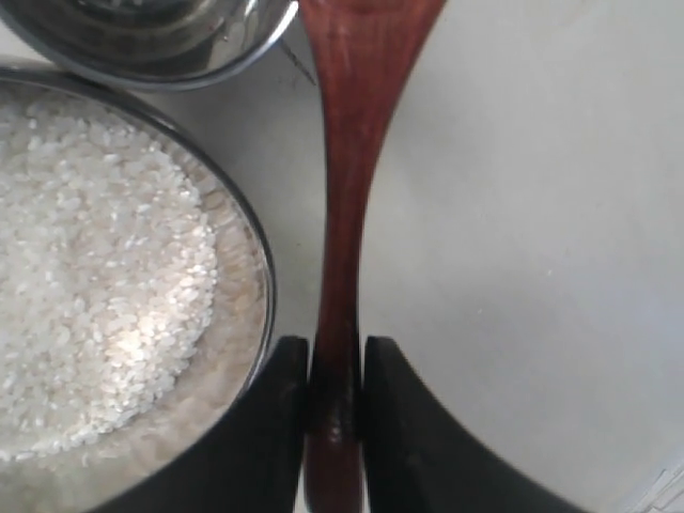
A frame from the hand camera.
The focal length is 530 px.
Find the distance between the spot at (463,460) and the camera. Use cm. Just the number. 7.2
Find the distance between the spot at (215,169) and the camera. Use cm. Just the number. 13.6
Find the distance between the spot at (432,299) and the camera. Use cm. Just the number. 28.5
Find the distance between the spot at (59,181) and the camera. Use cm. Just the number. 14.8
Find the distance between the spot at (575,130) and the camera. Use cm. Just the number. 27.4
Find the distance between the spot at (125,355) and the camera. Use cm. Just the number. 17.5
